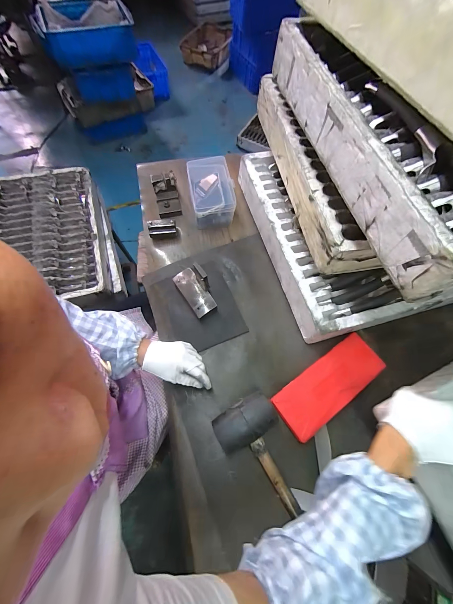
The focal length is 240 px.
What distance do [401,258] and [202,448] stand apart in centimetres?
47.2

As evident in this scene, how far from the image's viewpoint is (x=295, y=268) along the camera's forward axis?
0.554m

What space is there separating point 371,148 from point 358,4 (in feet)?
0.663

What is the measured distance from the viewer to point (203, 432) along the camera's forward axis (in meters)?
0.492

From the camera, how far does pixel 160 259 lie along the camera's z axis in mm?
658

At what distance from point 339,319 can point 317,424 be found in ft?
0.696

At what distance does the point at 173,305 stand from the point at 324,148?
432 mm

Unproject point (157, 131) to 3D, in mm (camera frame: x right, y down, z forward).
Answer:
(-589, -1450, 2082)

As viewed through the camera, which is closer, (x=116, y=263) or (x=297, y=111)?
(x=297, y=111)

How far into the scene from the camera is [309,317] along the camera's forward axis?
52.0 cm

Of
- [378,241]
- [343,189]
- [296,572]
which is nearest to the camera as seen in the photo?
[296,572]

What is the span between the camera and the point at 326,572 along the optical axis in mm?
251

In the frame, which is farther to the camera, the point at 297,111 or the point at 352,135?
the point at 297,111

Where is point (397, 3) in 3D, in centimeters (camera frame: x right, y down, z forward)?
(19.9, -34.9, 28.6)

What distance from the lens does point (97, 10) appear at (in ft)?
4.661

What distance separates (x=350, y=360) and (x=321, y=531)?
1.090 feet

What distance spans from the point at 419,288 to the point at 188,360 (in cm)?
36.4

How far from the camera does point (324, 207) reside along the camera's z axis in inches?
17.41

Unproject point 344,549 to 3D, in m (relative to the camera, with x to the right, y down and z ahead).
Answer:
(0.123, 0.257, 0.254)

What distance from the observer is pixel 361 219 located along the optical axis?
350mm

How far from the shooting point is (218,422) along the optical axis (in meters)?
0.452

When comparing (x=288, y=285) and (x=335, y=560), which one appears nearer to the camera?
(x=335, y=560)

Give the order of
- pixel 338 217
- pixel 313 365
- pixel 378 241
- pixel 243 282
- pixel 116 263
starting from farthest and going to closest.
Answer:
pixel 116 263 > pixel 243 282 > pixel 313 365 > pixel 338 217 > pixel 378 241
